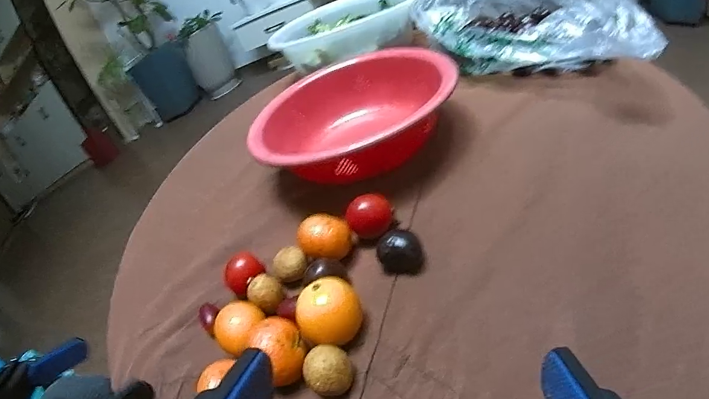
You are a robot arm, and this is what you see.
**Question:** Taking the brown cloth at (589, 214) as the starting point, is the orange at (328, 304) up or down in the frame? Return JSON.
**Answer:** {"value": "down"}

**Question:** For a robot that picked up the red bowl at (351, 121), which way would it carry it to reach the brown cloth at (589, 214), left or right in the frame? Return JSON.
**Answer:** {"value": "right"}

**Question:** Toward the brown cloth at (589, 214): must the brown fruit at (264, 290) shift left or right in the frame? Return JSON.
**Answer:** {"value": "right"}

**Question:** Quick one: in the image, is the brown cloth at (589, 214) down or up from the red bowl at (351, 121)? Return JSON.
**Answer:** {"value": "down"}

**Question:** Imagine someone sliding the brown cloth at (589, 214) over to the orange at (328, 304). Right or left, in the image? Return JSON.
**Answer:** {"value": "left"}

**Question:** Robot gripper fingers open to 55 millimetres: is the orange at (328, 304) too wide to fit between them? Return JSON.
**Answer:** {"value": false}

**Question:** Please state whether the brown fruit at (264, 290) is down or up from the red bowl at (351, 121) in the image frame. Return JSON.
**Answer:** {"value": "down"}

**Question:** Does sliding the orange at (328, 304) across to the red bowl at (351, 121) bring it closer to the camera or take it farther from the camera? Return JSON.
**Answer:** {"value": "farther"}

